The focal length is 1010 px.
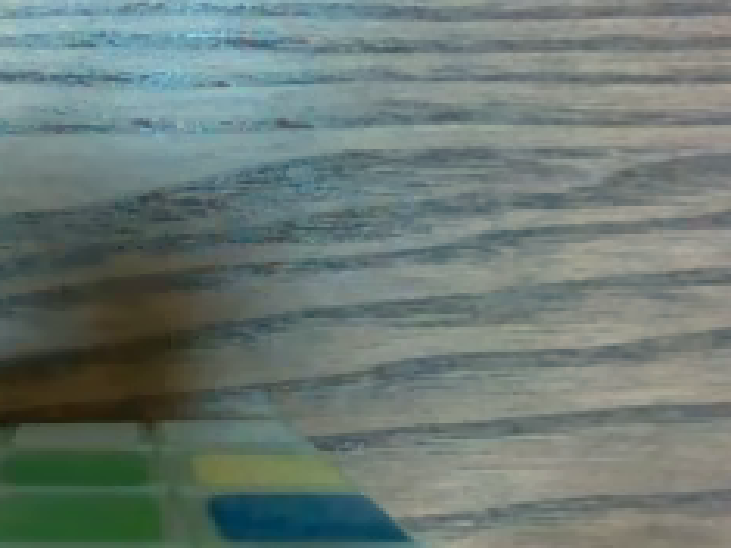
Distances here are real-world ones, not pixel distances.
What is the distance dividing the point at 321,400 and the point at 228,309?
0.055ft

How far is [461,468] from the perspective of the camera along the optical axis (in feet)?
0.45

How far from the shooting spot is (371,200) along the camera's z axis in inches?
5.25

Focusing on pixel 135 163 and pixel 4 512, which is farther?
pixel 135 163

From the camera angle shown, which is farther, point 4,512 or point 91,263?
point 91,263

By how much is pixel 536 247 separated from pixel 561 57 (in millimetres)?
24

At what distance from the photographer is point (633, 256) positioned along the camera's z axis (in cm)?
14.2

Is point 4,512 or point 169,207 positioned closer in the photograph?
point 4,512

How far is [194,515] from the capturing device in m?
0.08

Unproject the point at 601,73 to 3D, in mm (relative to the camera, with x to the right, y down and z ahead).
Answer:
(28, -25, 141)

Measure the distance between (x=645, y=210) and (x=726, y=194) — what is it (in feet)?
0.04

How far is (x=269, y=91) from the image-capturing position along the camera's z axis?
0.13m

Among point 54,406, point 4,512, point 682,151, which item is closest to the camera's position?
point 4,512

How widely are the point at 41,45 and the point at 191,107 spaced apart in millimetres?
20

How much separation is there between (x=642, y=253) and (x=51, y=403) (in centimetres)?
7.8

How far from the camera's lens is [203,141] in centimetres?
12.8

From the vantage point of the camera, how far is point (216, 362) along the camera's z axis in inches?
5.07

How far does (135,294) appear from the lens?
0.413 feet

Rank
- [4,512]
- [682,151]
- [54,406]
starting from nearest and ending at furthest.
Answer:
[4,512] < [54,406] < [682,151]

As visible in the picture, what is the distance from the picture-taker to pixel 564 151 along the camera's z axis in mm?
140

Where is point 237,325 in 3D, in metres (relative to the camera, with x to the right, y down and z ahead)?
(-0.016, 0.007, 0.129)

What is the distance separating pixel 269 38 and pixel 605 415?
6.5 centimetres

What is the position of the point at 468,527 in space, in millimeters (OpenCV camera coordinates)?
(13, 33, 138)
